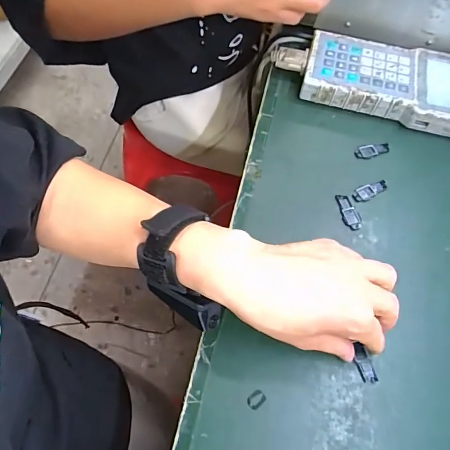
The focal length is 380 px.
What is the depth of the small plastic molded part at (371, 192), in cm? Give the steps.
Edges: (352, 198), (386, 185)
True size ≈ 3.8 cm
Size in the image = √((386 − 352)² + (198 − 185)²) = 36 px
Distance from the camera = focal length × true size / size in the image = 380 × 3.8 / 36 = 40.1 cm
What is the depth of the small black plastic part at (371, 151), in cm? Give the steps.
Edges: (354, 153), (389, 148)
True size ≈ 4.0 cm
Size in the image = √((389 − 354)² + (153 − 148)²) = 35 px
Distance from the camera = focal length × true size / size in the image = 380 × 4.0 / 35 = 43.4 cm
